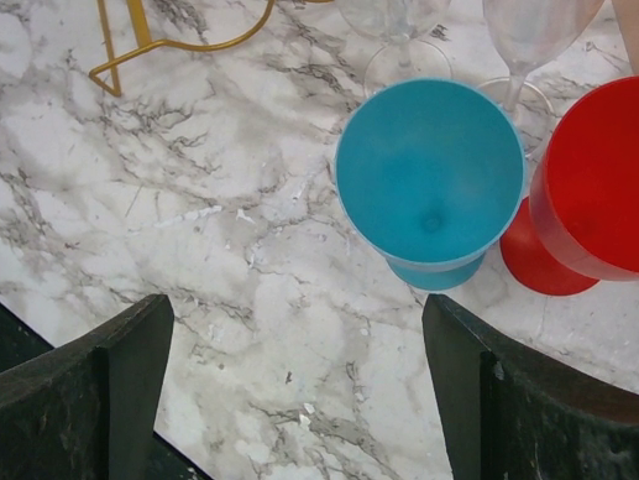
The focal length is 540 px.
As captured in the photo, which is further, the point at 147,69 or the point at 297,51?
the point at 147,69

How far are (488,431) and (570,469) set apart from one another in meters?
0.031

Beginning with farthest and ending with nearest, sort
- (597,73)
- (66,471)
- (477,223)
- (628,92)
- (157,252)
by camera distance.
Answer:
(157,252), (597,73), (477,223), (628,92), (66,471)

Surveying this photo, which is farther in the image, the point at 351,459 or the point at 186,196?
the point at 186,196

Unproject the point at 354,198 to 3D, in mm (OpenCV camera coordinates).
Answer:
(17, -20, 259)

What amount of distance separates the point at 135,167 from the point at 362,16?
257mm

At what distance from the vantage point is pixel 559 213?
21.9 cm

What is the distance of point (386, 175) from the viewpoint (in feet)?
0.981

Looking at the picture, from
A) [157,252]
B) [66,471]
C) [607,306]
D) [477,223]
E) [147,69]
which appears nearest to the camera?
[66,471]

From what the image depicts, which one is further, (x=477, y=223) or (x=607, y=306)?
(x=607, y=306)

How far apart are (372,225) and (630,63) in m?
0.252

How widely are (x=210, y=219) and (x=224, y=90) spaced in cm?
11.1

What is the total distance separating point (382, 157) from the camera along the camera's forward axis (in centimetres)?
28.5

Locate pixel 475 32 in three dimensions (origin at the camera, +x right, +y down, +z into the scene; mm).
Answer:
(120, -160, 413)

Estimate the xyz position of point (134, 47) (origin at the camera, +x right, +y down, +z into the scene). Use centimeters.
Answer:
(-16.7, -17.3, 48.0)

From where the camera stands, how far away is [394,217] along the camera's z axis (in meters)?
0.322

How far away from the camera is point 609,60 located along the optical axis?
0.387 m

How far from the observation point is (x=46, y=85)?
19.38 inches

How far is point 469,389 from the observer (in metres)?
0.105

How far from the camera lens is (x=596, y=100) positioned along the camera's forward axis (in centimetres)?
22.1

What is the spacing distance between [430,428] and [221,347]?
164mm

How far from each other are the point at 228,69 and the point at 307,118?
0.086 m

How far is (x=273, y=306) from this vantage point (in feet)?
1.336
